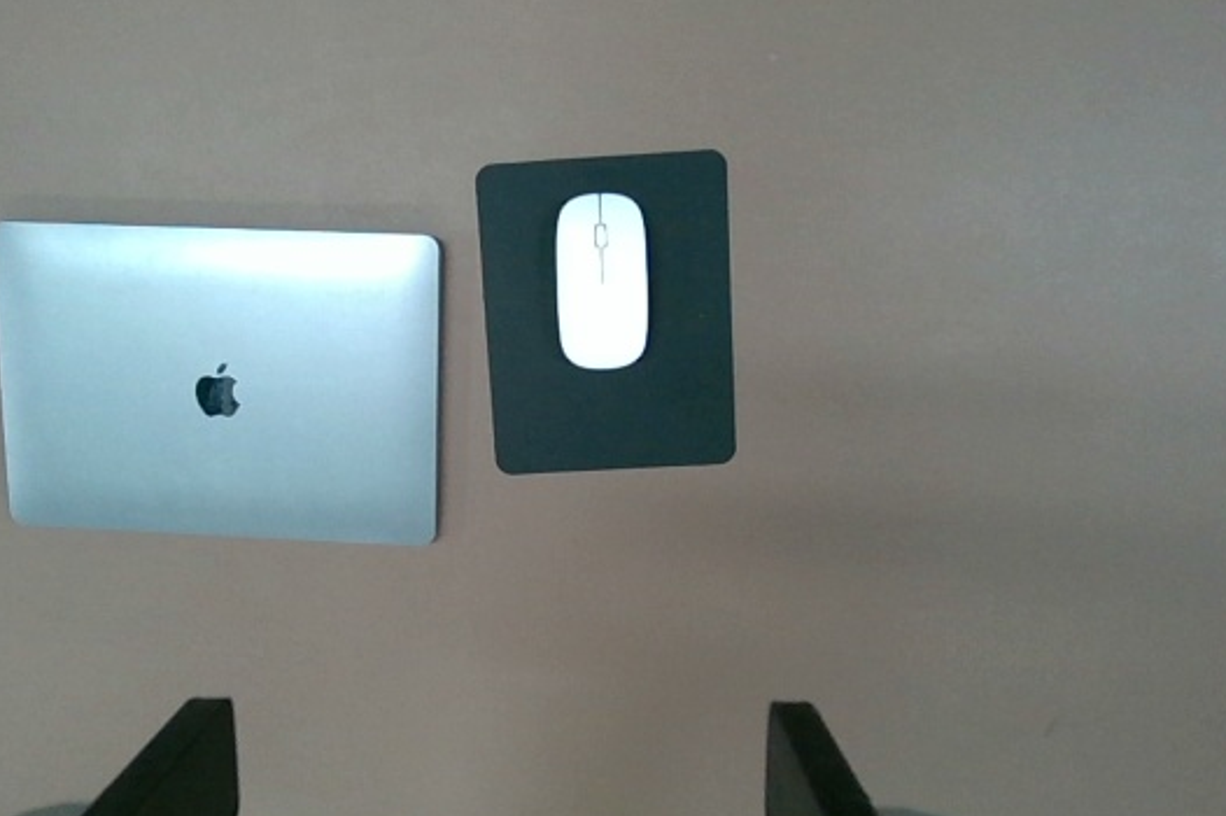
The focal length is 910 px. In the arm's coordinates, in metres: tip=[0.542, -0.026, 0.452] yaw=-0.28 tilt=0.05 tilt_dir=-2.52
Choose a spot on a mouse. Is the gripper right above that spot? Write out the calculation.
Mouse: pixel (600, 227)
Where the gripper would land: (564, 411)
Offset right in the image ≈ 0.024 m
Offset up in the image ≈ 0.121 m
Image right, in the arm's axes = (cos(yaw), sin(yaw)) = (cos(-0.28), sin(-0.28)) = (0.961, -0.276)
Image up, in the arm's axes = (-sin(yaw), cos(yaw)) = (0.276, 0.961)
Move = offset right × image right + offset up × image up = 0.024 × (0.961, -0.276) + 0.121 × (0.276, 0.961) = (0.056, 0.110) m
Target = tip + move = (0.542, -0.026) + (0.056, 0.110) = (0.598, 0.084) m
Distance to move = √(0.056² + 0.110²) = 0.123 m
Lined up (within 0.02 m)? 0.123 ≥ 0.02, so no
